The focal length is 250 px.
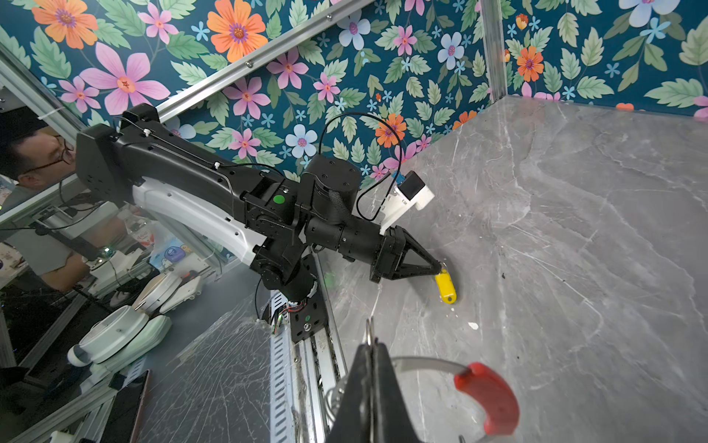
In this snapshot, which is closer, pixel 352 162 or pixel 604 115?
pixel 604 115

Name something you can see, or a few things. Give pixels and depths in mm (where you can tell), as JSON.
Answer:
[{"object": "table", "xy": [531, 295], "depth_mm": 341}, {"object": "thin grey keyring", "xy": [425, 364]}]

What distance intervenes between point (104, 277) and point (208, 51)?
98.8 centimetres

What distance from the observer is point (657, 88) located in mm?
477

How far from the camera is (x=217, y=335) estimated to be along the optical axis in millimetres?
537

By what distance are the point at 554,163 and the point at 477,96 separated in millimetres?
433

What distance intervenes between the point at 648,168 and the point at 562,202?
0.449 ft

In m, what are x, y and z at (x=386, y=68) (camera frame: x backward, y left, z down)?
(-0.700, -0.043, -0.384)

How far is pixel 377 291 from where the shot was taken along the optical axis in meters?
0.454

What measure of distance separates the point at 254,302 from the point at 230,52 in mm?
538

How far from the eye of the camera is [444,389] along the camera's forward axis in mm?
307

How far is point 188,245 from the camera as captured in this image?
68.9cm

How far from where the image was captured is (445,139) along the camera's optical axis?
2.425 feet

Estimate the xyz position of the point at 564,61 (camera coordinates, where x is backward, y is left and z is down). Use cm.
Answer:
(-60.8, -46.9, -34.9)

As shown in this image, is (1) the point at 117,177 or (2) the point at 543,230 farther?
(2) the point at 543,230

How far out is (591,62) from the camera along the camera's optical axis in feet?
1.830

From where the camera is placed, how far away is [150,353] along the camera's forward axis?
0.590 metres

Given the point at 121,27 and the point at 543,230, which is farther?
the point at 121,27
